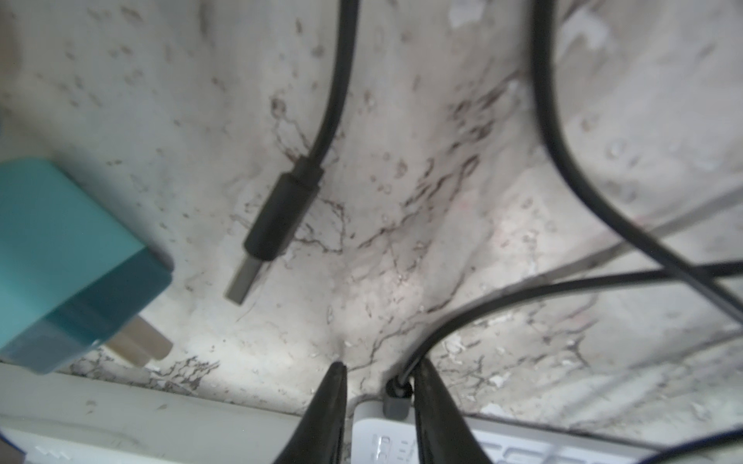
[INFO] L/R of the teal charger w.r.t. gripper: left
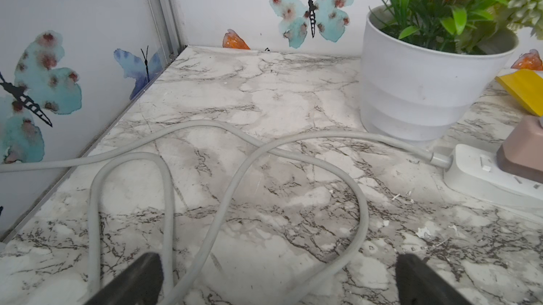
[INFO] L/R of the white power strip w.r.t. gripper: right
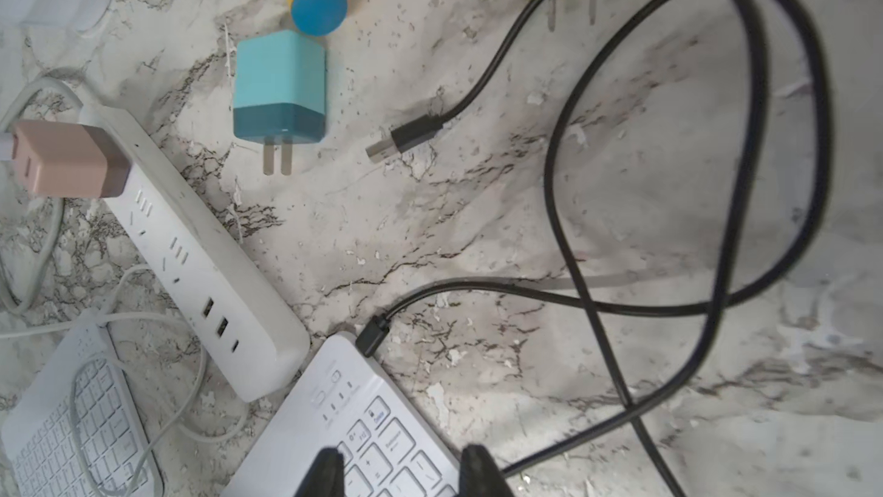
[INFO] L/R of the teal charger w.r.t. gripper: left
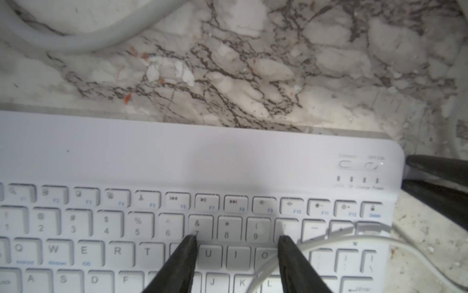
[INFO] L/R of the white wireless keyboard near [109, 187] w.r.t. gripper: left
